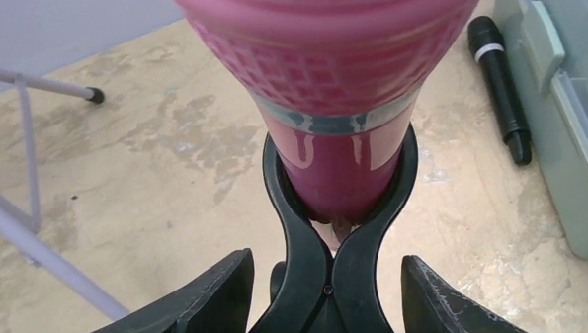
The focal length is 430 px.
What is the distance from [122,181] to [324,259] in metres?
0.456

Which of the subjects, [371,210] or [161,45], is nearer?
[371,210]

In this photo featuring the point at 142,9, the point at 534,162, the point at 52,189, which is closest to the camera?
the point at 534,162

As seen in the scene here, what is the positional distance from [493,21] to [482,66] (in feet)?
0.265

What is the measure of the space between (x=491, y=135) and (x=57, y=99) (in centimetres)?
57.2

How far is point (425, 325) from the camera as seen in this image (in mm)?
99

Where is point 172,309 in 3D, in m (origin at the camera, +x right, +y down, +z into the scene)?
(-0.026, 0.031, 0.094)

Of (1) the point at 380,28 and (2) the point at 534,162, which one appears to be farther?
(2) the point at 534,162

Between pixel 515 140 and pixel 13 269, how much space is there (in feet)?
1.837

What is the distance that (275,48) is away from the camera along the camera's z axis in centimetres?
5.5

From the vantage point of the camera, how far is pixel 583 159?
0.346 m

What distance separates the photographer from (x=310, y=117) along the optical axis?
0.245 ft

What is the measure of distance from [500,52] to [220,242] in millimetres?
419

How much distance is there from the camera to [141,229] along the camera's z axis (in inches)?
18.98

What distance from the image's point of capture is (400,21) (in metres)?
0.050

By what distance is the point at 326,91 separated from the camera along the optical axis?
64 millimetres

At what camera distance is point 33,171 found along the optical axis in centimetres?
53.8

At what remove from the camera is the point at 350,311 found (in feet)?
0.357

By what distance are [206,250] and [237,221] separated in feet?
0.146

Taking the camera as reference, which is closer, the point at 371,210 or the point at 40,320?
the point at 371,210

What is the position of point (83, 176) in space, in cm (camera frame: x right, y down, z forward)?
(-24.5, 1.3, 53.5)

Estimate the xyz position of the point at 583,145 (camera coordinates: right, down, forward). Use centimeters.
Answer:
(25.6, -1.9, 34.8)

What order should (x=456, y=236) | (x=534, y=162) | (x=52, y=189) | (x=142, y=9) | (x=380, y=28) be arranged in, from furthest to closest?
1. (x=142, y=9)
2. (x=52, y=189)
3. (x=534, y=162)
4. (x=456, y=236)
5. (x=380, y=28)
